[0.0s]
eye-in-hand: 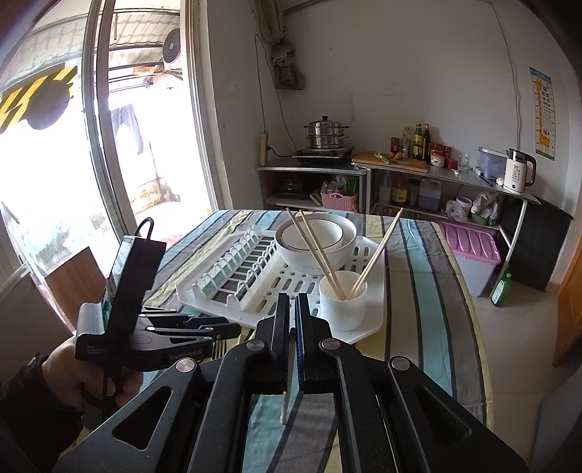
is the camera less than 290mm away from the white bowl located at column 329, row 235 nope
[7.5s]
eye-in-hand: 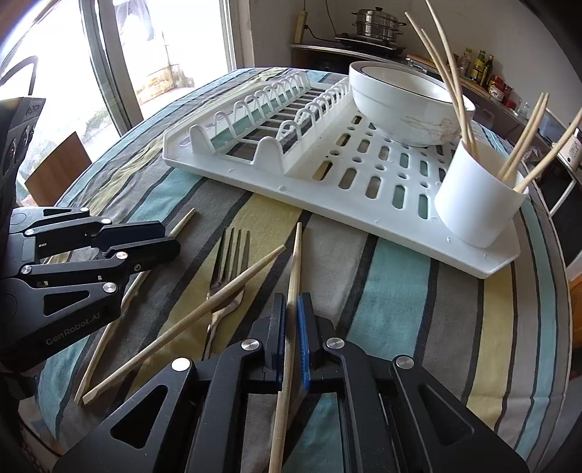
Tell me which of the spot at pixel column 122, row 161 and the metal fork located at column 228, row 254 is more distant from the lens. the spot at pixel column 122, row 161
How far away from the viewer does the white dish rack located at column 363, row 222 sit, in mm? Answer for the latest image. around 142mm
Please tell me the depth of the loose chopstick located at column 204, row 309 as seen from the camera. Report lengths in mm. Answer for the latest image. around 121mm
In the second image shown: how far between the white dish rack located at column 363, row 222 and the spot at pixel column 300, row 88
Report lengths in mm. around 291mm
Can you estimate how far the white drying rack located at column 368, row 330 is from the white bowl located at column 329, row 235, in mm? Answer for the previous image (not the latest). around 210mm
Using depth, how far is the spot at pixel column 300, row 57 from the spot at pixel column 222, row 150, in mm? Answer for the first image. around 1041mm
